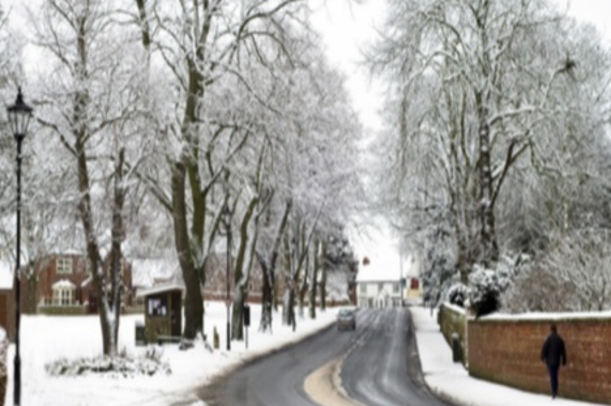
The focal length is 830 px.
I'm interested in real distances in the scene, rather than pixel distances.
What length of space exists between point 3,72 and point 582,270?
19220 mm

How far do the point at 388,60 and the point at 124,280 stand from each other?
55.6 m

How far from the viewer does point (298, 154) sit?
38.4 m

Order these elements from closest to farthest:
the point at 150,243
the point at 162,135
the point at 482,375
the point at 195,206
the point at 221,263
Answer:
the point at 482,375
the point at 162,135
the point at 195,206
the point at 150,243
the point at 221,263

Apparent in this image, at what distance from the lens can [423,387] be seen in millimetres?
23458

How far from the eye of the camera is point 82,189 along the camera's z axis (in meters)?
25.8

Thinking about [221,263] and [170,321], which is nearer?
[170,321]

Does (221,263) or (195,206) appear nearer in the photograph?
(195,206)

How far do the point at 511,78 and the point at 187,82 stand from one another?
1253 cm

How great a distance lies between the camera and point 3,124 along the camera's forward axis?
27573mm

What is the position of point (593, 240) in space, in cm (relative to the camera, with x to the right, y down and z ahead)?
(877, 115, 2518)

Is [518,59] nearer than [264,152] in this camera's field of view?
Yes

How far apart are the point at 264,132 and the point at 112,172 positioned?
6.68 m

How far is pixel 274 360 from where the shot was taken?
1247 inches

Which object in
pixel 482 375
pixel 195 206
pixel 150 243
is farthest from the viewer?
pixel 150 243

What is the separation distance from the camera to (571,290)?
21.9 m

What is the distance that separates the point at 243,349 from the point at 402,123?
13.1m

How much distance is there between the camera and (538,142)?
29.5m

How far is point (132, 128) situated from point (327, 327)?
35.2 meters

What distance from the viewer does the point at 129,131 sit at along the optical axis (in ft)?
91.7

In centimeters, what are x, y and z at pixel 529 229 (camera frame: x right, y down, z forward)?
(1096, 128, 4057)

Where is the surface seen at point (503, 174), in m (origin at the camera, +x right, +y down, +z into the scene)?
(7.28, -1.06, 30.55)

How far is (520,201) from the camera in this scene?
38923 millimetres
